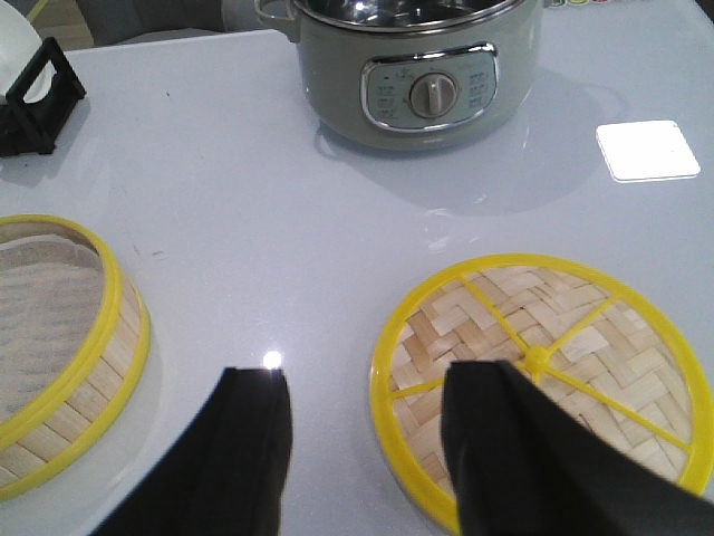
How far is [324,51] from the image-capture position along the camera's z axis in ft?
1.61

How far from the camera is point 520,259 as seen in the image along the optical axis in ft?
1.44

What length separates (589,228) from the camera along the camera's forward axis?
47.7 cm

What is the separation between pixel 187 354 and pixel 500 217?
0.963 ft

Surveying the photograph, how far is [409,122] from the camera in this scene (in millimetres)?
497

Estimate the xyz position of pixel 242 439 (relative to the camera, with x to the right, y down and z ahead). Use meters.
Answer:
(-0.016, 0.027, 0.082)

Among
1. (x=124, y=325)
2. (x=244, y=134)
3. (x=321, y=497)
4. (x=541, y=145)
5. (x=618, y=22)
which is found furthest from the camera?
(x=618, y=22)

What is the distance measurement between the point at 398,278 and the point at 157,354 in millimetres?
206

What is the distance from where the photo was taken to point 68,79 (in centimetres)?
67.3

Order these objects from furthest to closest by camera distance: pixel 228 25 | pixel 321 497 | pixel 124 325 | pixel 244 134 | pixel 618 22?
pixel 228 25
pixel 618 22
pixel 244 134
pixel 124 325
pixel 321 497

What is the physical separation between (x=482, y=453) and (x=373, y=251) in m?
0.41

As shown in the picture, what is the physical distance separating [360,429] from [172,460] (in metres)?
0.32

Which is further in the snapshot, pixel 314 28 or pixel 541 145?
pixel 541 145

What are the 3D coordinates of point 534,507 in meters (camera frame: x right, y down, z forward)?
(0.024, 0.033, 0.073)

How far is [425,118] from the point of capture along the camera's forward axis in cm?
49.3

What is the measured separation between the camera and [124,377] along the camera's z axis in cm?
41.1

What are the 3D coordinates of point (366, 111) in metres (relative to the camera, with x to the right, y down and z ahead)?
(0.012, -0.132, 0.502)

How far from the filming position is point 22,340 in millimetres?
431

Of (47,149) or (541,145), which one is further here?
(47,149)

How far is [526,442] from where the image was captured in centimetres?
8.2

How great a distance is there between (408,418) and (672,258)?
26.0 cm

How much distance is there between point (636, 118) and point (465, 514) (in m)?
0.57

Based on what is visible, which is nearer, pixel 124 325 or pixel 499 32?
pixel 124 325
